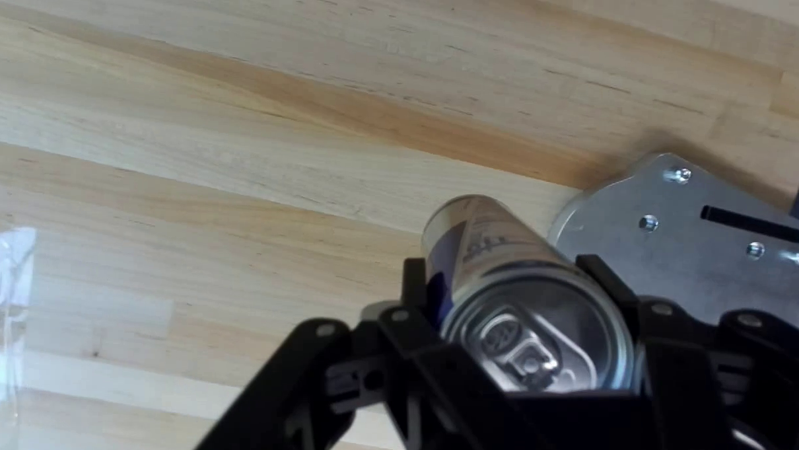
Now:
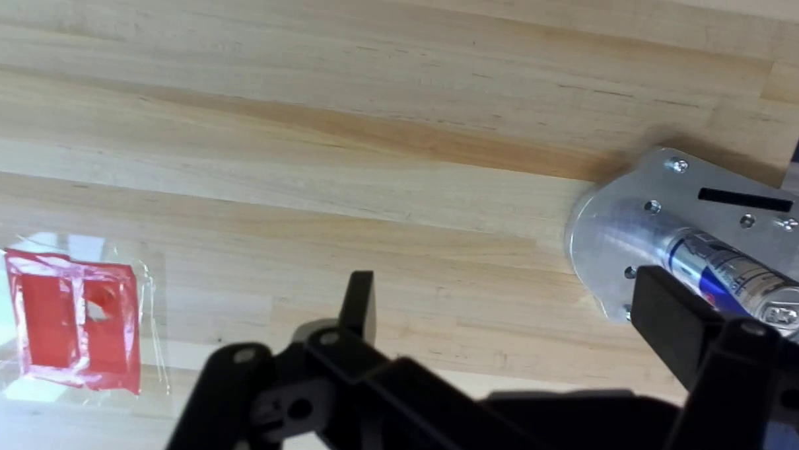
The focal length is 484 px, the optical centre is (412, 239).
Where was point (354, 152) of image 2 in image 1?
[297, 125]
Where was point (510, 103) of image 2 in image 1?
[490, 85]
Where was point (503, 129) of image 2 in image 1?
[479, 115]
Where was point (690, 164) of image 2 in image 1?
[693, 175]
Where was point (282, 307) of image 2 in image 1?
[187, 317]
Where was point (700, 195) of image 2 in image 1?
[703, 214]
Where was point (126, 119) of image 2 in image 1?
[9, 52]
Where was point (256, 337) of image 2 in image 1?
[148, 355]
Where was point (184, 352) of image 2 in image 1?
[47, 368]
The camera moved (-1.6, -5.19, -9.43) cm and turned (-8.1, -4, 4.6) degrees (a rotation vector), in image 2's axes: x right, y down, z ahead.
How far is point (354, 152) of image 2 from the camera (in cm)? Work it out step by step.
Same point in image 1: (297, 125)
Lens distortion: small
With the camera's turn undone = (297, 125) rotated by (8.1, 4, -4.6) degrees = (316, 61)
Shift in y = 61 - 152 = -91 px
Pixels from centre = 61 - 239 = -178 px
Depth = (focal length * move down - pixels from centre * move ahead) / shift = (484 * (-5.19) - (-178) * (-9.43)) / (-91) = (-2511.96 - 1678.54) / (-91) = -4190.5 / (-91) = 46.0 cm
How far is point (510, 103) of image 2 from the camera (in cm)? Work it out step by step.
Same point in image 1: (490, 85)
Lens distortion: small
With the camera's turn undone = (490, 85) rotated by (8.1, 4, -4.6) degrees = (514, -5)
Shift in y = -5 - 103 = -108 px
Pixels from centre = -5 - 239 = -244 px
Depth = (focal length * move down - pixels from centre * move ahead) / shift = (484 * (-5.19) - (-244) * (-9.43)) / (-108) = (-2511.96 - 2300.92) / (-108) = -4812.88 / (-108) = 44.6 cm
